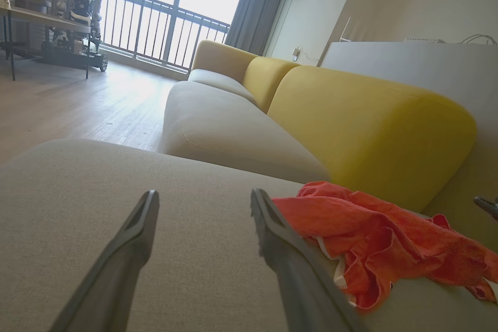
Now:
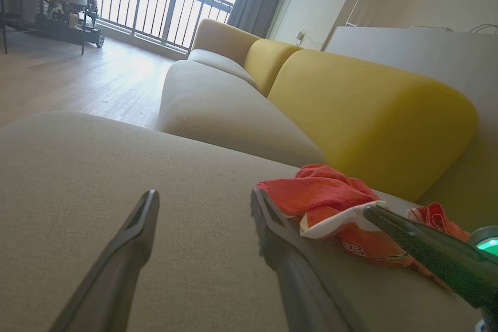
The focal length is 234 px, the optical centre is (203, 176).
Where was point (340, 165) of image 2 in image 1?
[343, 178]
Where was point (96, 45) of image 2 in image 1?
[100, 69]
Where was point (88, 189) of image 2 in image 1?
[98, 216]
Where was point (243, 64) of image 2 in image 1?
[242, 82]
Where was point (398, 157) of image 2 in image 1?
[400, 168]
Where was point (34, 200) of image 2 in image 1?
[48, 229]
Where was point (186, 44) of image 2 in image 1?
[186, 64]
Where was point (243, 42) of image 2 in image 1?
[241, 61]
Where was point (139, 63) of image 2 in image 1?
[141, 84]
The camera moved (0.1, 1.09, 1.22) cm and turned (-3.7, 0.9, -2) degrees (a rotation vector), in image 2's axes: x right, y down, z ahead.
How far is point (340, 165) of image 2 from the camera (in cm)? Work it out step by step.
Same point in image 1: (343, 178)
Lens distortion: small
Without the rotation = (343, 178) rotated by (3.7, -0.9, 2) degrees = (338, 168)
Disparity in y = 168 - 165 = 3 px, too small to triangulate
Estimated depth ≈ 80.6 cm
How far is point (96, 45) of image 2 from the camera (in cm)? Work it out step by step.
Same point in image 1: (100, 69)
Lens distortion: small
Without the rotation = (100, 69) rotated by (3.7, -0.9, 2) degrees = (96, 45)
Disparity in x = 96 - 96 = 0 px, too small to triangulate
Estimated depth ≈ 269.4 cm
